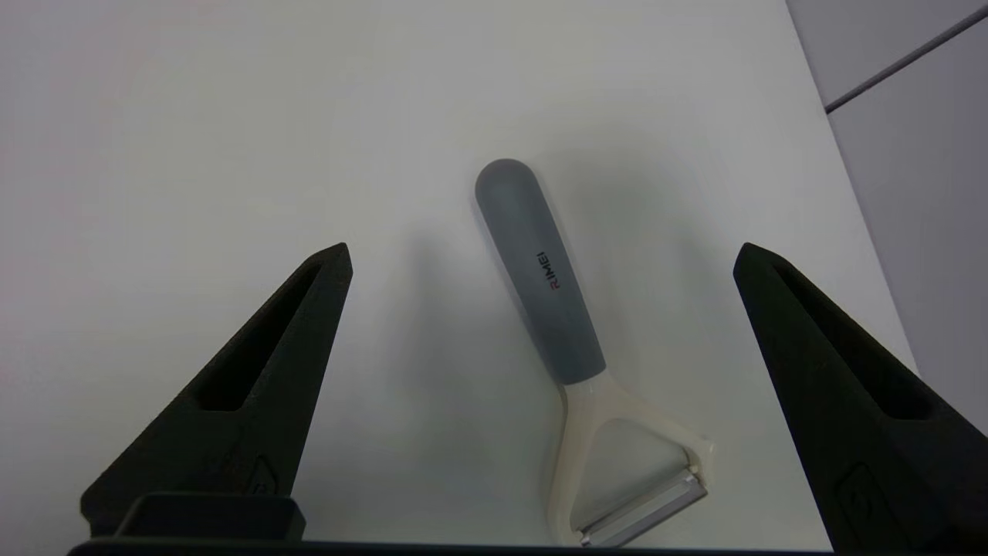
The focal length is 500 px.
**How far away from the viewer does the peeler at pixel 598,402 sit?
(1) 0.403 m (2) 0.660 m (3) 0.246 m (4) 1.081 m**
(3)

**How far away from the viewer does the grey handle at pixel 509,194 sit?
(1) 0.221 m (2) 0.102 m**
(1)

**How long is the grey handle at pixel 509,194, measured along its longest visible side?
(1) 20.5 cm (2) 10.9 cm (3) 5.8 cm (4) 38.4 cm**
(2)

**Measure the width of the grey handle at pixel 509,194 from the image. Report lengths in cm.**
2.7 cm

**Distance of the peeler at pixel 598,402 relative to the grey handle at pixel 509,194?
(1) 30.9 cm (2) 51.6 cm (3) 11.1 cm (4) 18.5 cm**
(3)

